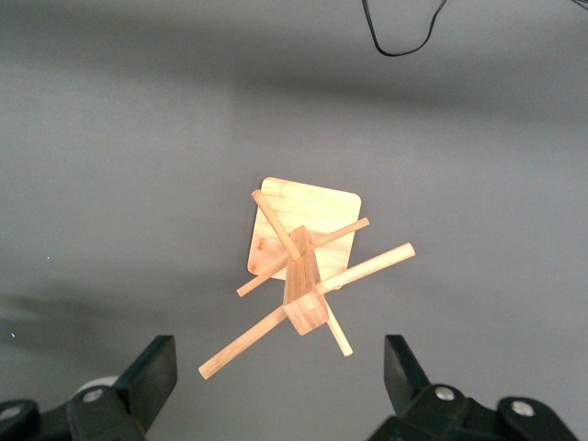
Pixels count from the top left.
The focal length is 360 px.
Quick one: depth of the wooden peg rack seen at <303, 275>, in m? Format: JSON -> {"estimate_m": 0.30}
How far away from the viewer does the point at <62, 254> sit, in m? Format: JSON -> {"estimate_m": 0.59}
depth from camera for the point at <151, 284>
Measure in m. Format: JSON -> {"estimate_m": 0.60}
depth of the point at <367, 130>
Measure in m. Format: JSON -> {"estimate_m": 0.58}
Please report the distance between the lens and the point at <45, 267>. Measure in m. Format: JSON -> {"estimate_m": 0.60}
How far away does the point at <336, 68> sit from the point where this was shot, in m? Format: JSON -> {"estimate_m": 0.57}
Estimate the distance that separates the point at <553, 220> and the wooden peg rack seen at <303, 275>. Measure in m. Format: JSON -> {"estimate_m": 0.53}
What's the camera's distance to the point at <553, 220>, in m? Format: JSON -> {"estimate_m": 0.60}
